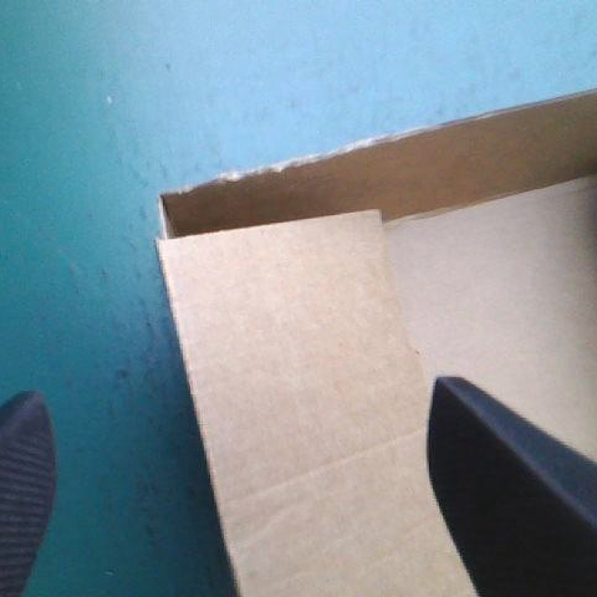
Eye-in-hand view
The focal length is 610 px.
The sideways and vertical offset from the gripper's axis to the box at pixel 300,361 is 2.4 cm right and 3.9 cm down.
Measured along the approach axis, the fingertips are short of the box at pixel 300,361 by 9.6 cm.
